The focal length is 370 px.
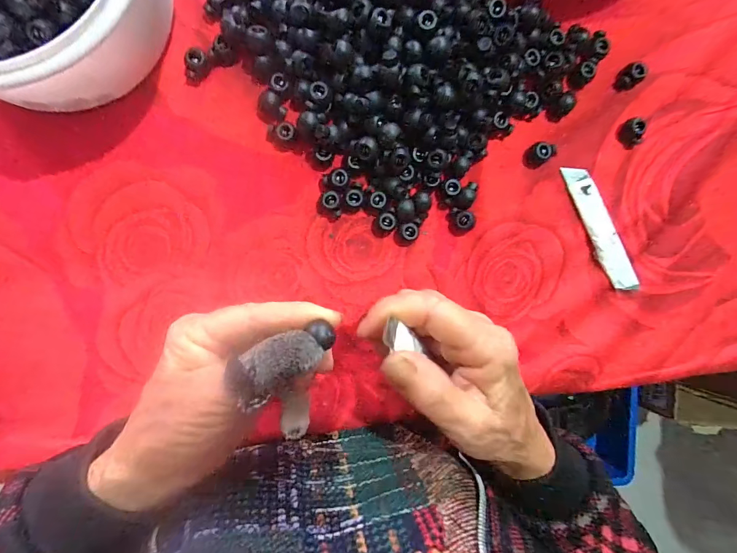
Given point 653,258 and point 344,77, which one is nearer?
point 344,77

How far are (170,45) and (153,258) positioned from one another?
14.2cm

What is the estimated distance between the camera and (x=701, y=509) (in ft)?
3.297

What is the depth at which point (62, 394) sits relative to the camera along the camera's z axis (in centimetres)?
25.5

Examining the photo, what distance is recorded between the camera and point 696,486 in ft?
3.068

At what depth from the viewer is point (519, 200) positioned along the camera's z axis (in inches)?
10.92

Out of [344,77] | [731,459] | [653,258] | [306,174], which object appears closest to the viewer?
[344,77]

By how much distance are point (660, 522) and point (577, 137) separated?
1.109 m

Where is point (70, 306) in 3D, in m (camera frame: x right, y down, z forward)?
(-0.202, 0.021, 0.252)

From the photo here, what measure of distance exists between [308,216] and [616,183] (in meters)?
0.235

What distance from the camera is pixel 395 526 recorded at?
0.197 metres

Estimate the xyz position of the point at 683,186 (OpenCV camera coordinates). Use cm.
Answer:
(23.7, -6.8, 28.0)

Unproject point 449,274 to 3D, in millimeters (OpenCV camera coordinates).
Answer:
(60, -1, 278)

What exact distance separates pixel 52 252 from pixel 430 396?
0.264 m

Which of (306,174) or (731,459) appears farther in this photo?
(731,459)

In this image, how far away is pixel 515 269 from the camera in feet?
0.907

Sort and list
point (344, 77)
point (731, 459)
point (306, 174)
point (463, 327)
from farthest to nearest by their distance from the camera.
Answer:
point (731, 459)
point (306, 174)
point (344, 77)
point (463, 327)

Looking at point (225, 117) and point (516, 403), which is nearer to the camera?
point (516, 403)

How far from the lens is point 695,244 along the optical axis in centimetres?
29.2

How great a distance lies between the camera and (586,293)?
0.930ft

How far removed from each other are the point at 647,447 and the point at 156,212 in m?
1.160

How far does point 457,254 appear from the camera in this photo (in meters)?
0.278

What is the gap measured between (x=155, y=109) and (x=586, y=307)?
1.117ft
